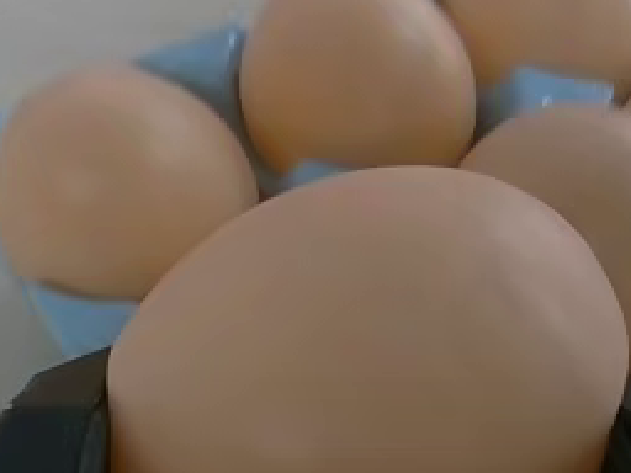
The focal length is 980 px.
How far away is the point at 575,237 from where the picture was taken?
0.088m

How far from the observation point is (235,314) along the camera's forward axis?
0.079 m

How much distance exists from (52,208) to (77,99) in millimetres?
16

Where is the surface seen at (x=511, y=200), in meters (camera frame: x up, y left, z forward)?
(0.003, -0.017, 0.087)

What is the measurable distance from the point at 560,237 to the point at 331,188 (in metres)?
0.020

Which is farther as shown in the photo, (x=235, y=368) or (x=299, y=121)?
(x=299, y=121)

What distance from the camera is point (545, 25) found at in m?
0.172

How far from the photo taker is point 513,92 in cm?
16.8

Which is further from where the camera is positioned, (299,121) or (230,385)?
(299,121)

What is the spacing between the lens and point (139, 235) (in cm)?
13.3

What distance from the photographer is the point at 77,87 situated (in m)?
0.137

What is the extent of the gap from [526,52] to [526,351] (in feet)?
0.345

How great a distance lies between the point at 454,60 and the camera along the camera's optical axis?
16.5 centimetres

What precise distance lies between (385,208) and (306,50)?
0.237 ft

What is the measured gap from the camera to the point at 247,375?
0.076 m

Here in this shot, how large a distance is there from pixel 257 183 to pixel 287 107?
0.013m

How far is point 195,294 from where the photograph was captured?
83mm

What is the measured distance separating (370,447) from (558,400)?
0.016 m

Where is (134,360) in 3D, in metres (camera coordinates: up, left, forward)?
(-0.011, 0.015, 0.082)

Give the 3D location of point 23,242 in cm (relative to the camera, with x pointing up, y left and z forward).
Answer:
(-0.1, 4.0, 13.1)
